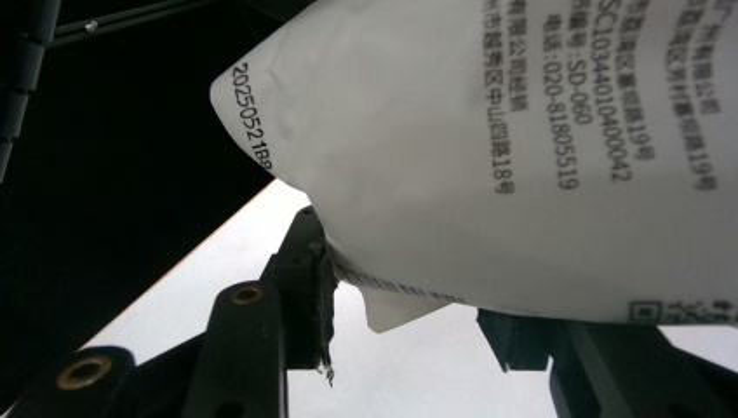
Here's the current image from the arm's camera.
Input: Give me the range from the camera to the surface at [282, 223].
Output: Estimated at 16.6 inches.
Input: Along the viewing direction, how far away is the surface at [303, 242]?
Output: Somewhere near 3.5 inches.
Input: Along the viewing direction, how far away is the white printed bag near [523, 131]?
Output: About 2.2 inches from the camera.
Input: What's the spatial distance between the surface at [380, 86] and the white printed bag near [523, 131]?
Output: 1.0 inches
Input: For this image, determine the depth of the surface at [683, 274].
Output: 2.1 inches or so.
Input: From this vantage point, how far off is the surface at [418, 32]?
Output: That's 2.5 inches.
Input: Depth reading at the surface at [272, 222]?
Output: 17.1 inches from the camera.
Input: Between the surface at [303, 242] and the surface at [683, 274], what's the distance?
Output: roughly 2.8 inches
